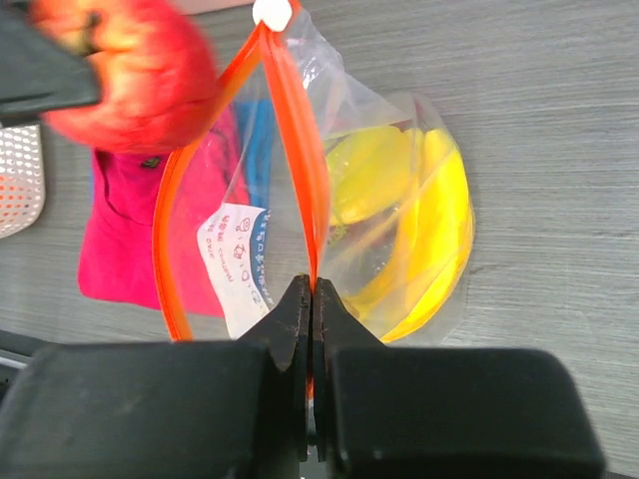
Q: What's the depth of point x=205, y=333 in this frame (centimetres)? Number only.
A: 44.1
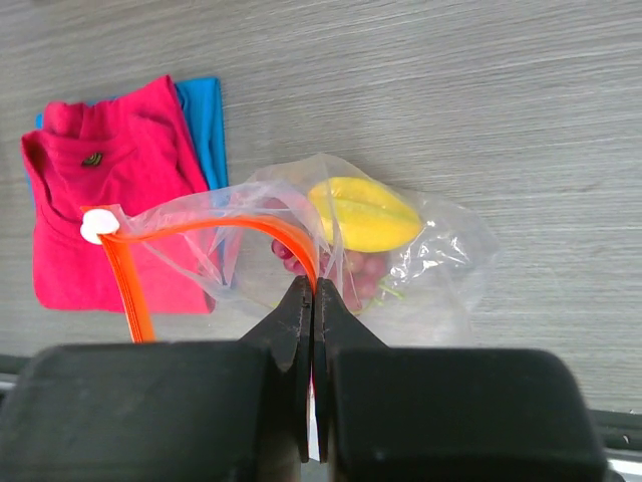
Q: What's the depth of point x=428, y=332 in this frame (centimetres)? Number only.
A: 35.7
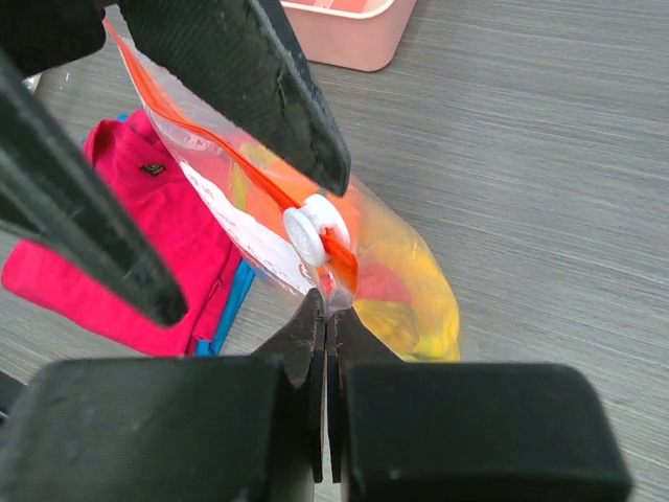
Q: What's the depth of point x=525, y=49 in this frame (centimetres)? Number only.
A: 40.5
